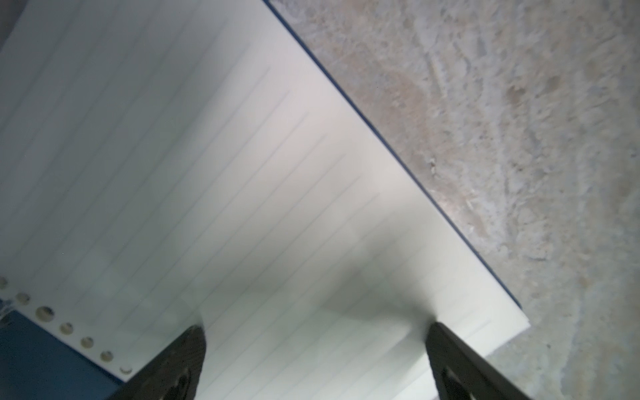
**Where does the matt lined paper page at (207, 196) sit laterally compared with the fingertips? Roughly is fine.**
left: 4 centimeters

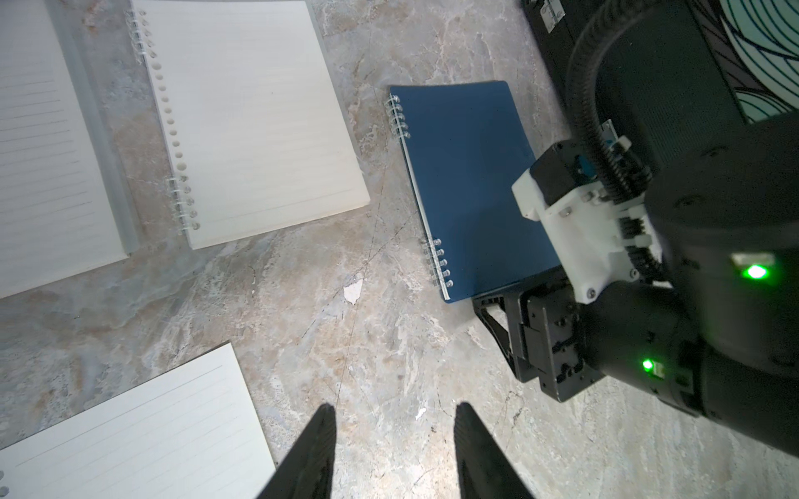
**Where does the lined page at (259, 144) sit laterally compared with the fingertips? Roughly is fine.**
left: 12 centimeters

